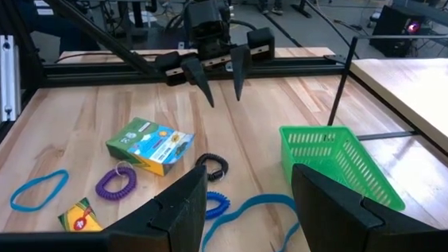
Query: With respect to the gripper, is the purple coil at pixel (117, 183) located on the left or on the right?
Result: left
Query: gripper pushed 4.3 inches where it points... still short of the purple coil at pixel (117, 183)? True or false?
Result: True
